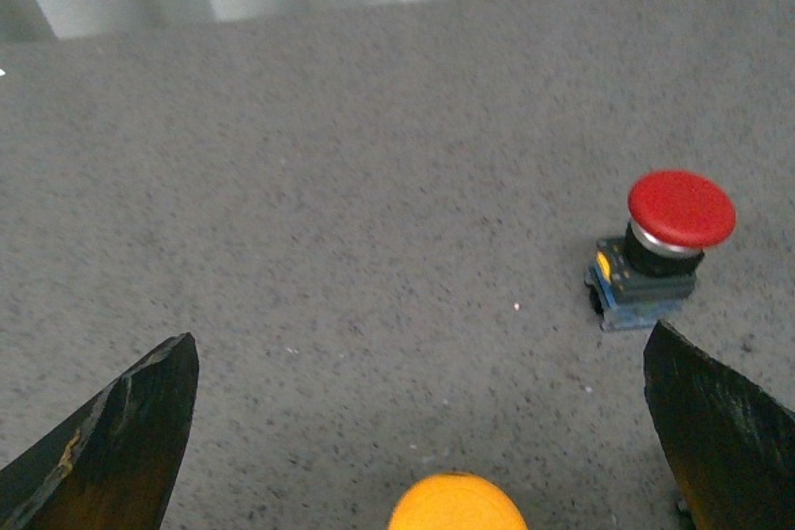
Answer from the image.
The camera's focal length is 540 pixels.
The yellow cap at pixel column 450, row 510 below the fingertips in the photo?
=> Yes
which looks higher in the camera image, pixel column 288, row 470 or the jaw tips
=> The jaw tips
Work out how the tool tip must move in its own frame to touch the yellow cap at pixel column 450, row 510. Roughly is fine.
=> Right: 14mm, down: 70mm, forward: 9mm
